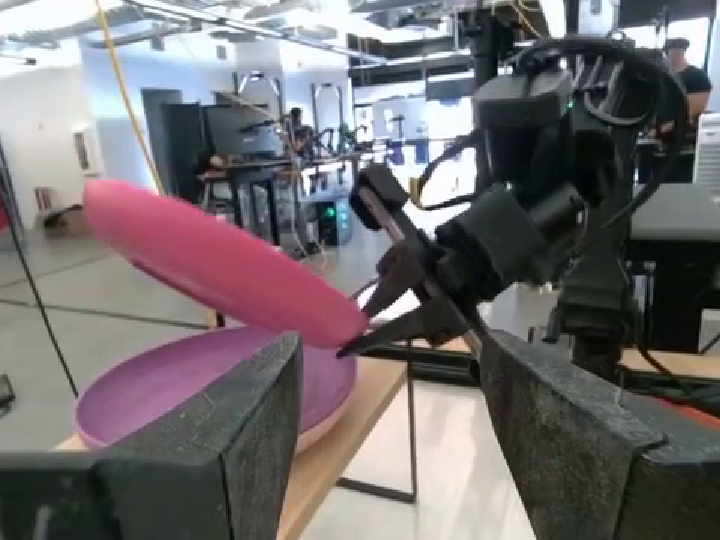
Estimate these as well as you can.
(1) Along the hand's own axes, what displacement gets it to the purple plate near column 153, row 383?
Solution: Left by 168 millimeters, down by 156 millimeters and forward by 234 millimeters
